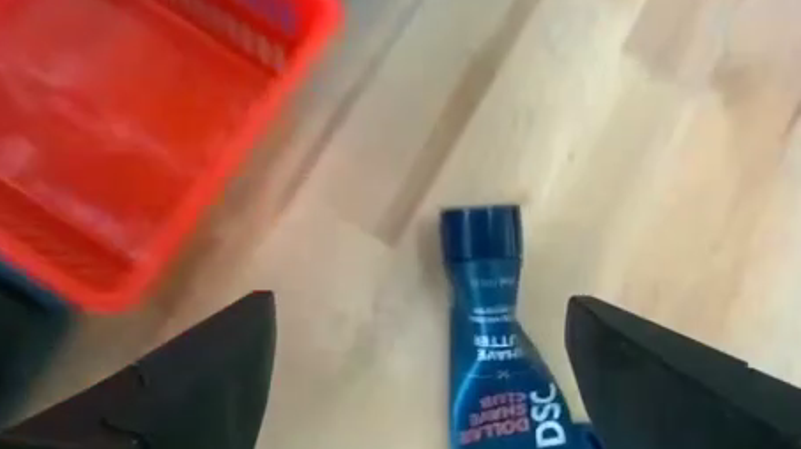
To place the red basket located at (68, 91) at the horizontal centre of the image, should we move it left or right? right
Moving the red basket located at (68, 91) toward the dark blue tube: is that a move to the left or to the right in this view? right
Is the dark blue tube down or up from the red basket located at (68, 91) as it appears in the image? down
